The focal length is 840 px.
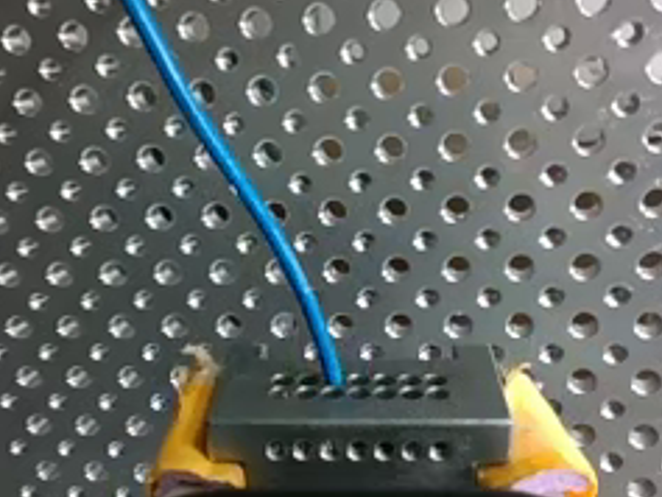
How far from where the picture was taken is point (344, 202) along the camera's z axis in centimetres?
27.4

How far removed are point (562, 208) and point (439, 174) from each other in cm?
4.0

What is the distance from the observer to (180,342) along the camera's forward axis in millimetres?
299

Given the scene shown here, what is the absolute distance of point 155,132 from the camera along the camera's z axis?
279mm

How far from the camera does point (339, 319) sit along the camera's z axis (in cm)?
29.0

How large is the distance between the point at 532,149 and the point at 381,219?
5.2 cm

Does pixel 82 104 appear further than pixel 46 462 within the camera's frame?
No

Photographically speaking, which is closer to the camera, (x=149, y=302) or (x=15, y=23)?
(x=15, y=23)

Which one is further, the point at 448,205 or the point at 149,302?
the point at 149,302

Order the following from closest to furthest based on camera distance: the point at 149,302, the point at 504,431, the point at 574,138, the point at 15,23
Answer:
the point at 504,431
the point at 574,138
the point at 15,23
the point at 149,302

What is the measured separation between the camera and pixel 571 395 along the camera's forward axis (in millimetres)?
279

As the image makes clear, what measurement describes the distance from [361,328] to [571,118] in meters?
0.096

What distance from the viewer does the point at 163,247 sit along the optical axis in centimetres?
29.0

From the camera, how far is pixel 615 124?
252 millimetres

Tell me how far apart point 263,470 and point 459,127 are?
6.48 inches

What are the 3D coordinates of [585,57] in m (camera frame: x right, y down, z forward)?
(0.074, -0.056, 0.249)

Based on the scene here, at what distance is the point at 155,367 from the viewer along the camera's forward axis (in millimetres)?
304

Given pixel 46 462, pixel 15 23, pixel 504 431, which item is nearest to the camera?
pixel 504 431

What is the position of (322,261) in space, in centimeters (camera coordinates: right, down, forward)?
(-0.3, 0.4, 28.1)

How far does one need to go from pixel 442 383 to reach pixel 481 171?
150 mm

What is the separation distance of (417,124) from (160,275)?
10.4 cm

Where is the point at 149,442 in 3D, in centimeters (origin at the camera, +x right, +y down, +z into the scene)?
(-6.8, 7.3, 31.4)

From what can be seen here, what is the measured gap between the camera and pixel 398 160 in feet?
0.876
